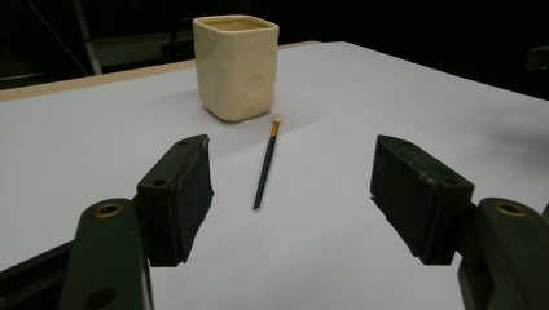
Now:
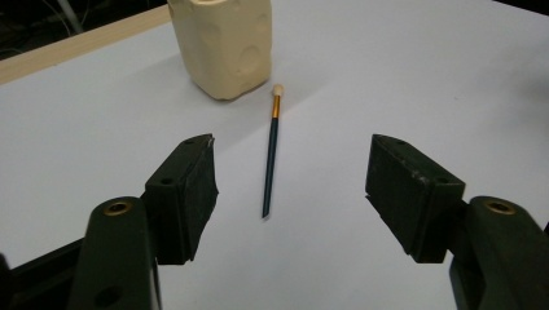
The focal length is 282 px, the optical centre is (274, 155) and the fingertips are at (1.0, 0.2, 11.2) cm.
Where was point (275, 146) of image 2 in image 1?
[272, 157]
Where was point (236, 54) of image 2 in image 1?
[244, 79]
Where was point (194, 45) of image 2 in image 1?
[211, 70]
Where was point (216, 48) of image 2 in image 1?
[229, 70]
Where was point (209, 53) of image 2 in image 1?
[222, 74]
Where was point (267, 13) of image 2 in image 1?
[273, 51]
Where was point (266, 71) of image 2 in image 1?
[268, 102]
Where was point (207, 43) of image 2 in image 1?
[222, 64]
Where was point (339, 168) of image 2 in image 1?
[332, 178]
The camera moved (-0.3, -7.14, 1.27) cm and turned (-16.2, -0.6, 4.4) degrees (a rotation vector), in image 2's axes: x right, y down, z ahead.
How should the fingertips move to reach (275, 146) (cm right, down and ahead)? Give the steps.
In image 1: (272, 157)
Lens distortion: small
Corrected for the turn = (272, 157) rotated by (16.2, 0.6, -4.4) degrees = (272, 75)
Disparity in y = 75 - 146 = -71 px
Pixels from centre = 75 - 155 = -80 px
Depth = (focal length * move down - pixels from centre * move ahead) / disparity = (282 * (-7.14) - (-80) * 1.27) / (-71) = (-2013.48 - (-101.6)) / (-71) = -1911.88 / (-71) = 26.9 cm
Right of the camera = (x - centre x) * depth / focal length = (275 - 274) * 26.9 / 282 = 0.1 cm
Down from the camera = (y - centre y) * depth / focal length = (146 - 155) * 26.9 / 282 = -0.9 cm
From the fingertips = (right, down, depth) - fingertips = (0.1, -0.9, 26.9) - (1.0, 0.2, 11.2) = (-0.9, -1.1, 15.7) cm
Is that point where the fingertips would close? no
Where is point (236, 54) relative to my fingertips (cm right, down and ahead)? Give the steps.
In image 1: (244, 79)
Lens distortion: small
Corrected for the turn = (244, 79) rotated by (16.2, 0.6, -4.4) degrees = (234, -13)
Disparity in y = -13 - 54 = -67 px
Pixels from centre = -13 - 155 = -168 px
Depth = (focal length * move down - pixels from centre * move ahead) / disparity = (282 * (-7.14) - (-168) * 1.27) / (-67) = (-2013.48 - (-213.36)) / (-67) = -1800.12 / (-67) = 26.9 cm
Right of the camera = (x - centre x) * depth / focal length = (236 - 274) * 26.9 / 282 = -3.6 cm
Down from the camera = (y - centre y) * depth / focal length = (54 - 155) * 26.9 / 282 = -9.6 cm
From the fingertips = (right, down, depth) - fingertips = (-3.6, -9.6, 26.9) - (1.0, 0.2, 11.2) = (-4.6, -9.8, 15.7) cm
Is that point where the fingertips would close? no
